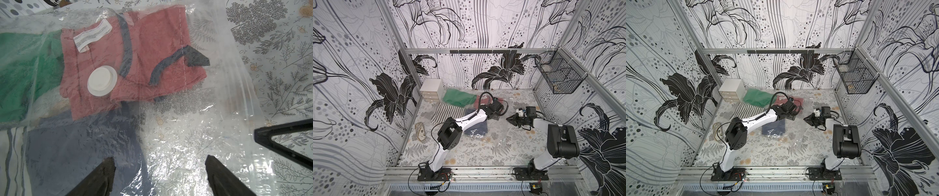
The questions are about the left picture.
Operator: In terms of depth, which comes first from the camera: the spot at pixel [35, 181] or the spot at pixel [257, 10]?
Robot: spot at pixel [35, 181]
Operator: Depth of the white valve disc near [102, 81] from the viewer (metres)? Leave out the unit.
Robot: 0.180
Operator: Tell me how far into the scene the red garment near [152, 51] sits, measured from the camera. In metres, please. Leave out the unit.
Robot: 0.206
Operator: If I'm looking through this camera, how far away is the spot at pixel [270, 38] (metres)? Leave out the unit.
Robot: 0.237
